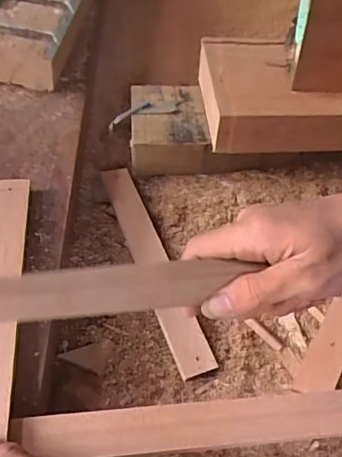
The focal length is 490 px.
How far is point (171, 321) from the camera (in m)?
0.552
